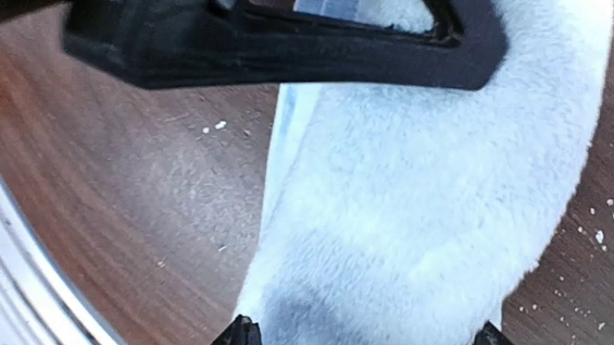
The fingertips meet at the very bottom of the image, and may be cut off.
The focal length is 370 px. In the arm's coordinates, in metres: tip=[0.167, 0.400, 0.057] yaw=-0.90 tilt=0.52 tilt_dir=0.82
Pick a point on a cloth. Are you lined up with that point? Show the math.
Cloth: pixel (416, 200)
Spot straight below the gripper: (359, 335)
Gap right in the picture ≈ 0.016 m
Gap up in the picture ≈ 0.038 m
Picture right, in the arm's axes = (cos(yaw), sin(yaw)) = (cos(-0.90), sin(-0.90)) = (0.622, -0.783)
Picture up, in the arm's axes = (-sin(yaw), cos(yaw)) = (0.783, 0.622)
Move = gap right × picture right + gap up × picture up = 0.016 × (0.622, -0.783) + 0.038 × (0.783, 0.622) = (0.040, 0.011) m
Goal = tip + move = (0.167, 0.400) + (0.040, 0.011) = (0.207, 0.411) m
Length of the move = √(0.040² + 0.011²) = 0.041 m
Lined up (within 0.02 m)? 0.041 ≥ 0.02, so no
